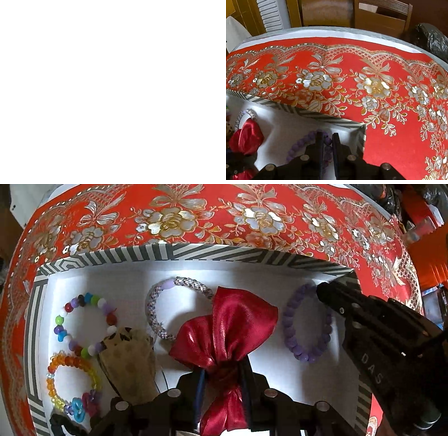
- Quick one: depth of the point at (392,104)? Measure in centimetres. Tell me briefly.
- 17.6 centimeters.
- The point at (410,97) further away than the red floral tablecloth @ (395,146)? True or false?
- True.
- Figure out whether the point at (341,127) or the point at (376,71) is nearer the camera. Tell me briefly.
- The closer one is the point at (341,127).
